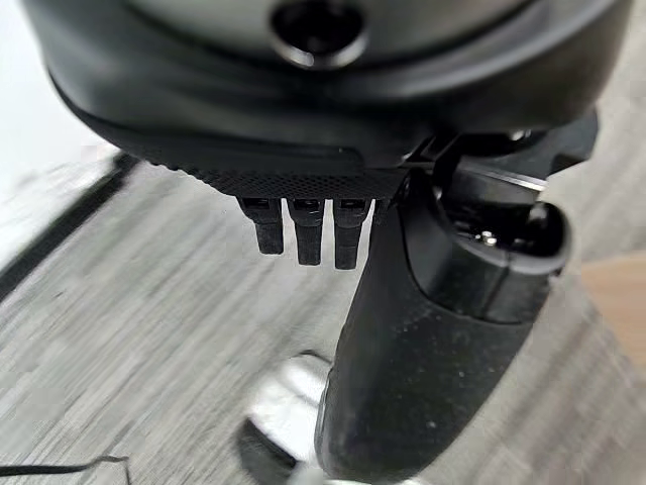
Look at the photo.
- Next, the distance between the point at (33,429) and the point at (600,259). Measure in inches. Round it.
- Approximately 42 inches
- Ranking the point at (600,259) and the point at (33,429) by distance from the camera, which comes out farther?
- The point at (600,259)
- Is the point at (554,261) nearer the camera than the point at (605,449), or is it the reverse?
- The point at (554,261)
- How far is the point at (21,266) from where the picture was taken in inches? Round it.
- Approximately 21 inches
